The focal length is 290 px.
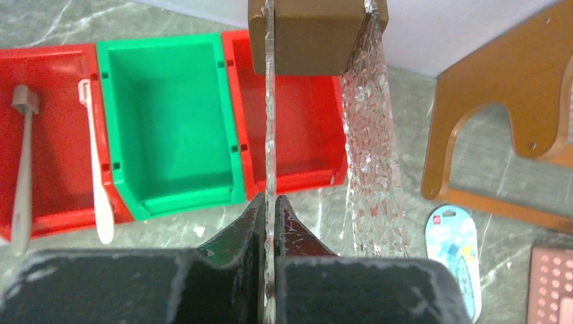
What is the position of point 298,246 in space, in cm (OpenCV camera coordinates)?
(0.3, 2.3, 8.1)

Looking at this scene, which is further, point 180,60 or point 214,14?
point 214,14

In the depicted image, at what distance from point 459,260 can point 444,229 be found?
4.4 cm

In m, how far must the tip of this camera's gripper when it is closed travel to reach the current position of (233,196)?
0.184

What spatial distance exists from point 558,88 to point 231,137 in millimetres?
296

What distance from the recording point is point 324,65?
0.196 meters

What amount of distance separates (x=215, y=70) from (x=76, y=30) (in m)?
0.181

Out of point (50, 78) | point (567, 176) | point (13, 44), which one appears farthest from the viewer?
point (567, 176)

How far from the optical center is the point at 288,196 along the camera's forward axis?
374 millimetres

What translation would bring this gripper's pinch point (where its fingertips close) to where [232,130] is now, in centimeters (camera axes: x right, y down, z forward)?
(-4.7, -5.1, 14.5)

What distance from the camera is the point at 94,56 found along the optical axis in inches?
11.05

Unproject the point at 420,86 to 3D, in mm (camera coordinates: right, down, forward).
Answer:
(196, -112, 422)

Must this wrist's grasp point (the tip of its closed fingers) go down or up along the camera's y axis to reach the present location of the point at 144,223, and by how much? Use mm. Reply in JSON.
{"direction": "down", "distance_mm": 53}

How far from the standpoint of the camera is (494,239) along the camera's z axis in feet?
1.369

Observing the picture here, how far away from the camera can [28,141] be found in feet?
1.016

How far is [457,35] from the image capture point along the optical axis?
0.341 meters

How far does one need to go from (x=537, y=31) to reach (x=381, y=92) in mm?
260

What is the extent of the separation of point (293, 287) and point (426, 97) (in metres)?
0.454

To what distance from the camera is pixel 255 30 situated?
0.164 m

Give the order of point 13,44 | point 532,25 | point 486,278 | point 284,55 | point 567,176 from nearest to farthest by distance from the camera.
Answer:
point 284,55, point 532,25, point 13,44, point 486,278, point 567,176

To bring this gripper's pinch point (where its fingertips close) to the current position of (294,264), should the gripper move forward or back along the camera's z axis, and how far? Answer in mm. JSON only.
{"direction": "back", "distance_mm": 116}

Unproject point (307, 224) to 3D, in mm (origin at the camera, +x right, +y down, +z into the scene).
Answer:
(28, 78, 376)

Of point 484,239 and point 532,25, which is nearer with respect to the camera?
point 532,25

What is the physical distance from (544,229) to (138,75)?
60.3cm

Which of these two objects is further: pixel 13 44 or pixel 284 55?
pixel 13 44

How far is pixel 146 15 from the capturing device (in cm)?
37.3

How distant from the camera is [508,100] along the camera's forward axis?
0.975 feet
